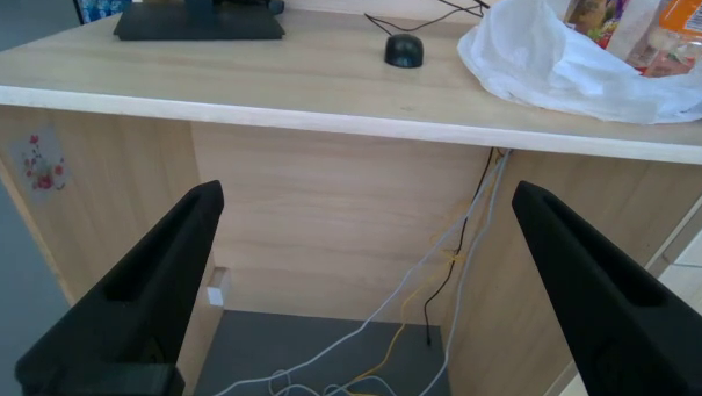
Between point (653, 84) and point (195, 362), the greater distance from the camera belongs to point (195, 362).
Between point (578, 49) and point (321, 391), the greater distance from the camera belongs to point (321, 391).
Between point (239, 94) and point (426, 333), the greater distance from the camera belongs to point (426, 333).
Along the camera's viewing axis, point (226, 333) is 1169 mm out.
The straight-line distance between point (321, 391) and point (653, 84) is 1049 mm.
